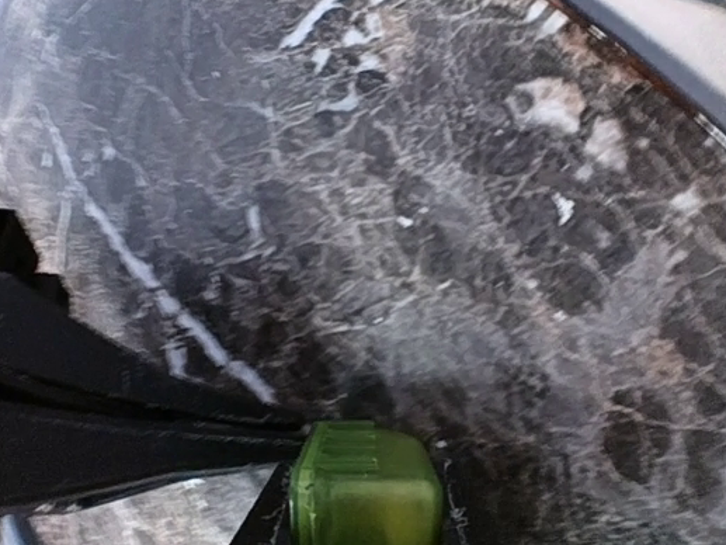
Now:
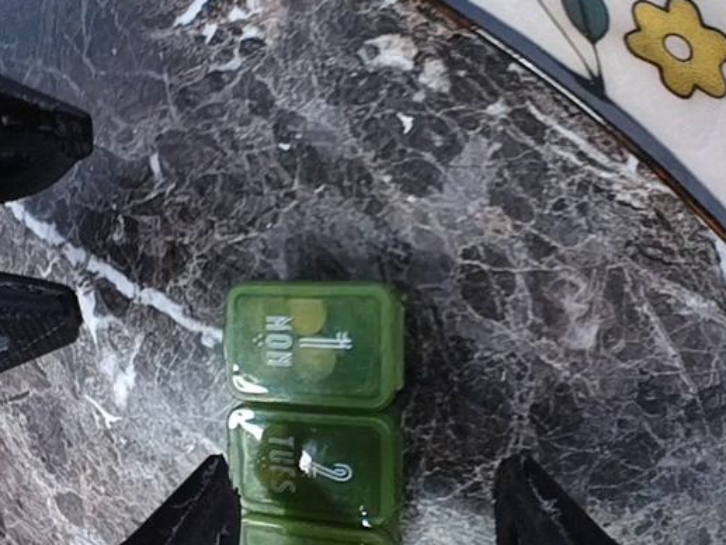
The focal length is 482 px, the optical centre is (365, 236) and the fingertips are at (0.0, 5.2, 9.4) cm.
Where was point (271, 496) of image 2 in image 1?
out of view
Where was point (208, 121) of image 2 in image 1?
[315, 174]
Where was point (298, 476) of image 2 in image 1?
out of view
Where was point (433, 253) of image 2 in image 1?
[576, 390]
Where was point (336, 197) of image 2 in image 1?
[464, 298]
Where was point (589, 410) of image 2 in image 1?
out of view
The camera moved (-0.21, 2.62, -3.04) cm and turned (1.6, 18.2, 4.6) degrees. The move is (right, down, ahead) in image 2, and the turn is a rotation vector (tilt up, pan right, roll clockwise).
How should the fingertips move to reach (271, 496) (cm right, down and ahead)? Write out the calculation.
Same point in image 1: out of view, so can't triangulate
Depth ~ 10.2 cm
Right of the camera ~ -2.2 cm
Down from the camera ~ 6.2 cm
Offset = (right, down, depth) - fingertips = (-2.2, 6.2, 10.2) - (0.0, 5.2, 9.4) = (-2.2, 1.0, 0.8) cm
Would the fingertips close on that exact spot? maybe
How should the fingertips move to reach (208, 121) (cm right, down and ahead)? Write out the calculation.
Same point in image 1: (315, 174)
Lens distortion: too large to triangulate
Depth ~ 14.2 cm
Right of the camera ~ -4.9 cm
Down from the camera ~ -3.6 cm
Offset = (right, down, depth) - fingertips = (-4.9, -3.6, 14.2) - (0.0, 5.2, 9.4) = (-4.9, -8.8, 4.8) cm
Would the fingertips close on that exact spot? no
